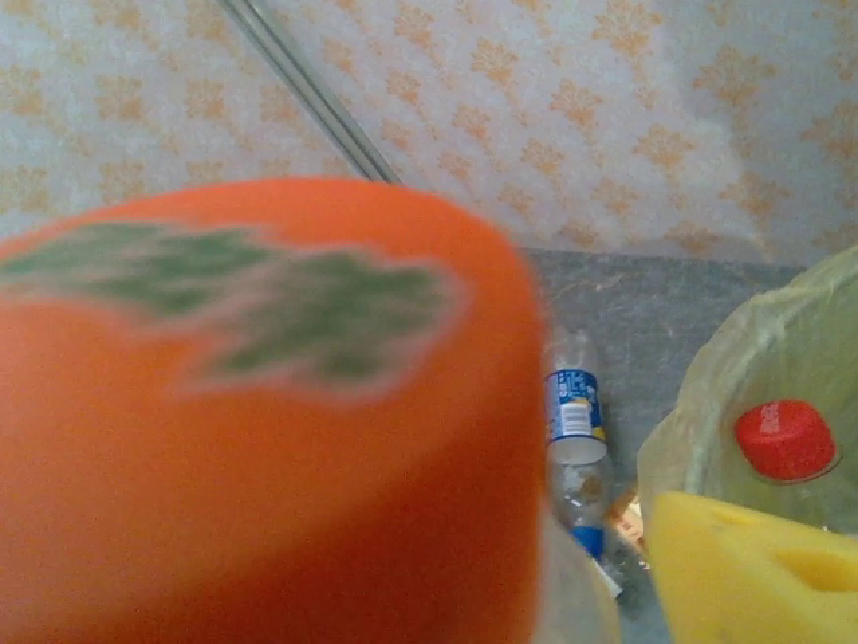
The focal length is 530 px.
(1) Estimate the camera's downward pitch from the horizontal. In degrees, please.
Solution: 38
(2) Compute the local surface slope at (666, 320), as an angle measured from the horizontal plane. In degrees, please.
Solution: 0
